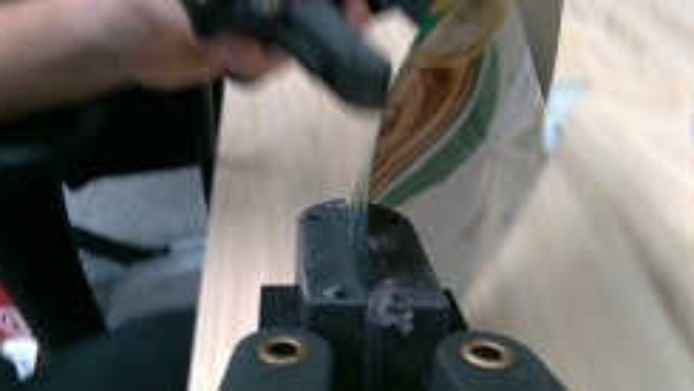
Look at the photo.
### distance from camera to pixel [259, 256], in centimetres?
About 31.7 centimetres.

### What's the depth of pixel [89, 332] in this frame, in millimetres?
Depth: 480 millimetres.

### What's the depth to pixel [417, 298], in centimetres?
That's 7.6 centimetres.

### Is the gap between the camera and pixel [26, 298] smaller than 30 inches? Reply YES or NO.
YES

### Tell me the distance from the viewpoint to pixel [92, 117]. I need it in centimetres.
Close to 38.6 centimetres.

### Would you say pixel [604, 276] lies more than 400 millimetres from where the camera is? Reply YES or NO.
NO

